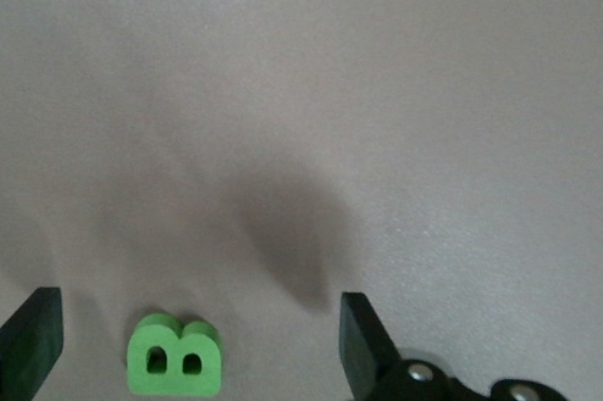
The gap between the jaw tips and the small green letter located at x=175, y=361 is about 1.7 centimetres.
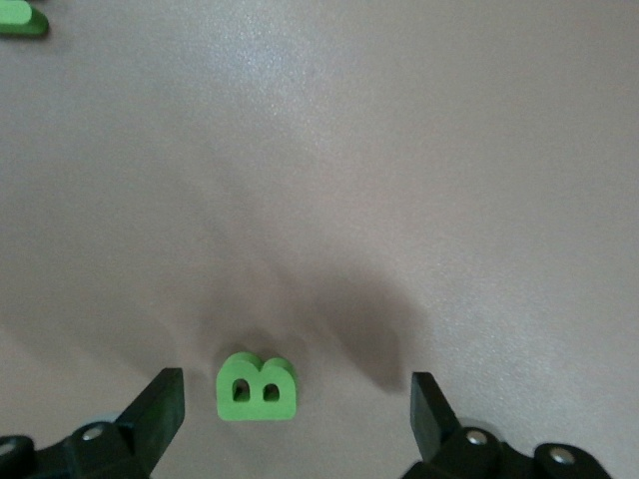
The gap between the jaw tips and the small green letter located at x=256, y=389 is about 2.1 centimetres.
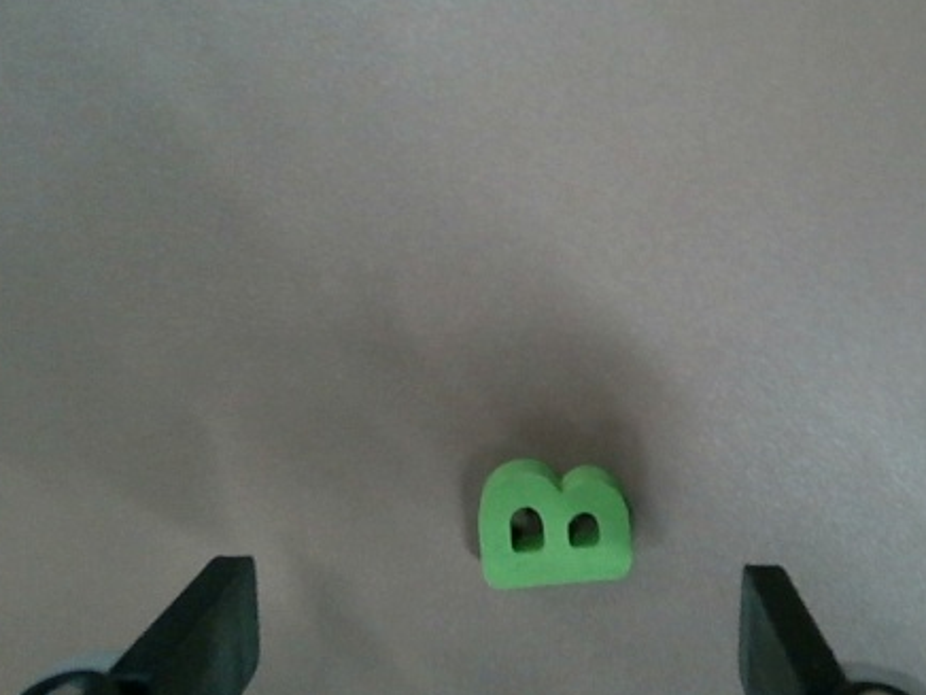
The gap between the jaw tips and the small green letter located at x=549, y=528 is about 1.8 centimetres.
